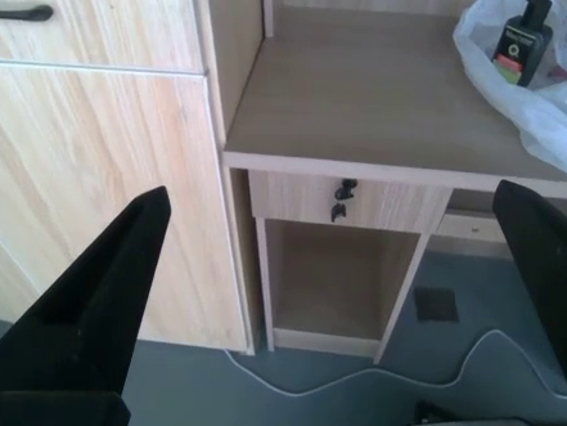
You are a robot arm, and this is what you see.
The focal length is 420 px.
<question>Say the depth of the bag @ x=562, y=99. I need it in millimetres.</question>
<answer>Approx. 514 mm.</answer>
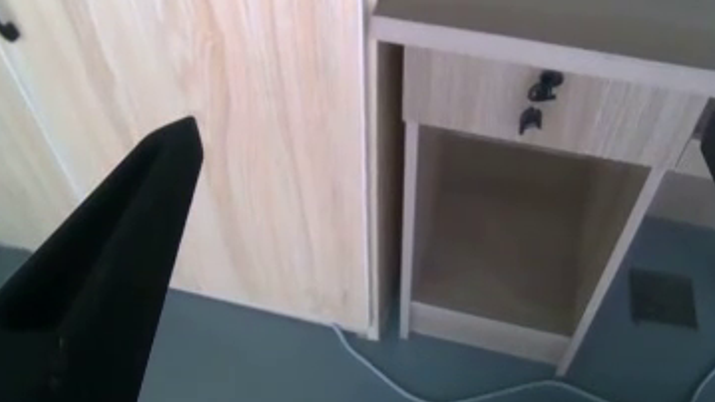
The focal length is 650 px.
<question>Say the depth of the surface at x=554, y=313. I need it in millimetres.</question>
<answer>Approx. 1021 mm.</answer>
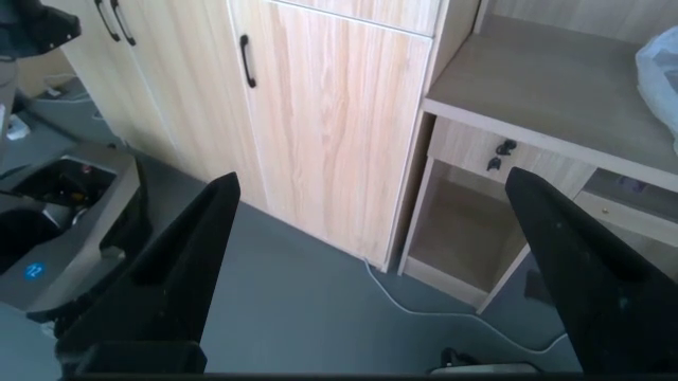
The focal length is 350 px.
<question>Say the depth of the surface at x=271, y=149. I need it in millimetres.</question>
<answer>Approx. 966 mm.</answer>
